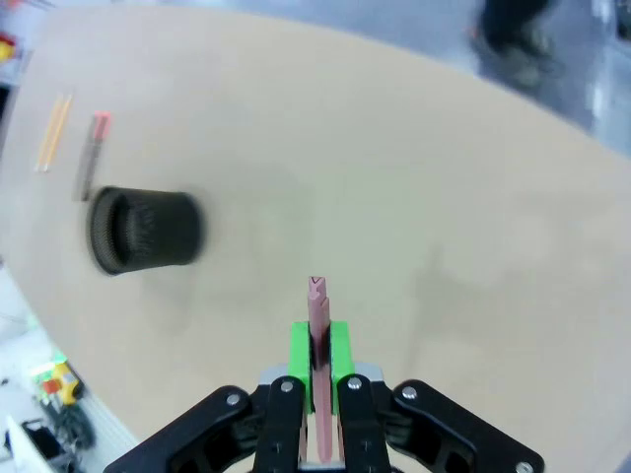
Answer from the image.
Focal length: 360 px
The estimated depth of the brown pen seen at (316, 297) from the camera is 13.5 centimetres.
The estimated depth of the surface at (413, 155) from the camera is 28.6 centimetres.
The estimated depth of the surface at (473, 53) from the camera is 106.6 centimetres.
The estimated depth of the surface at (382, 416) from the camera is 10.2 centimetres.
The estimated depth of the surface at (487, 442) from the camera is 7.6 centimetres.
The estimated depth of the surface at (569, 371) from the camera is 24.3 centimetres.
